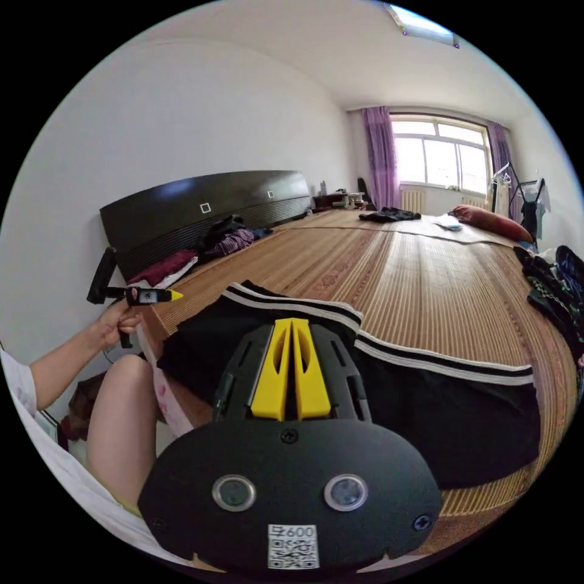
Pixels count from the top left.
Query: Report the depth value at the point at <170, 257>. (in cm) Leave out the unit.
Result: 81.7
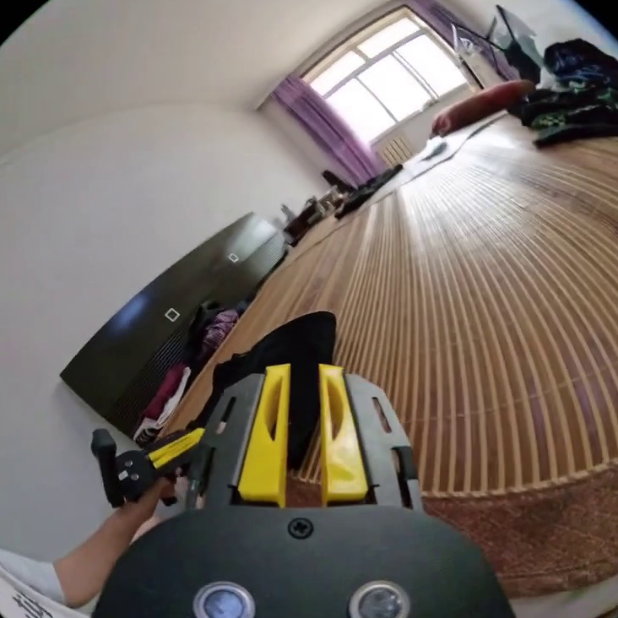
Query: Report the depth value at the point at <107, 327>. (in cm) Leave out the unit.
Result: 115.1
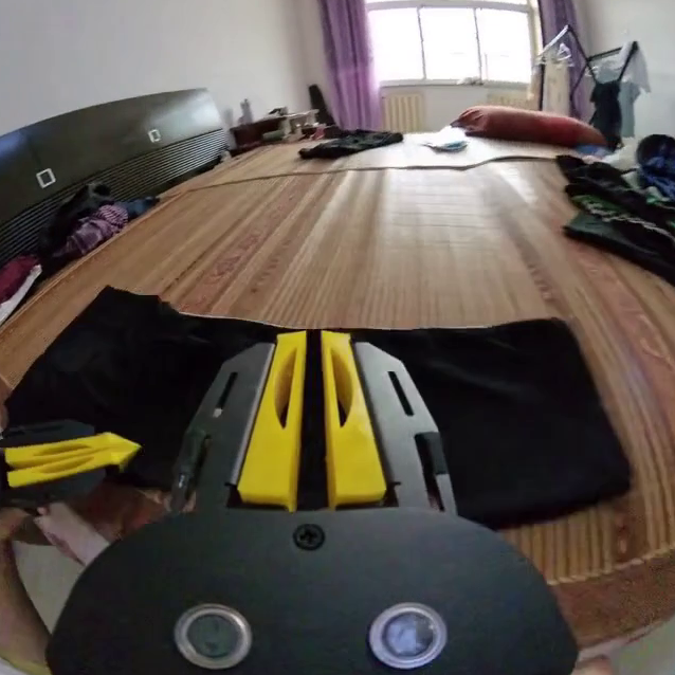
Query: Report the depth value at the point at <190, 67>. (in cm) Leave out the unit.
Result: 143.4
